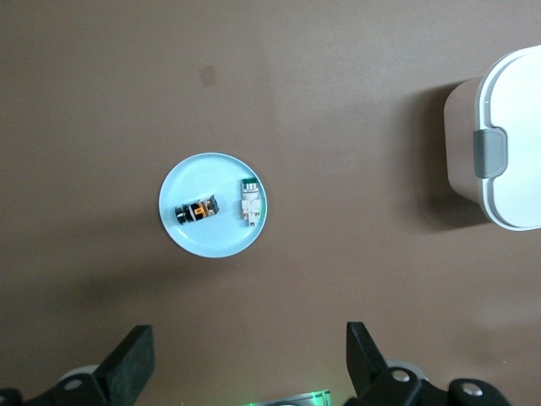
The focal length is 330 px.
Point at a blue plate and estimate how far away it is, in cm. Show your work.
Pixel: (222, 234)
Edge pixels: (159, 205), (266, 205)
Size in the image = 266 - 159 = 107 px
Physical size ~ 18.6 cm
Depth = focal length * physical size / size in the image = 330 * 18.6 / 107 = 57.4 cm
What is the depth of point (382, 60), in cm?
53.8
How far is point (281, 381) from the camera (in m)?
0.670
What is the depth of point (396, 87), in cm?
54.8
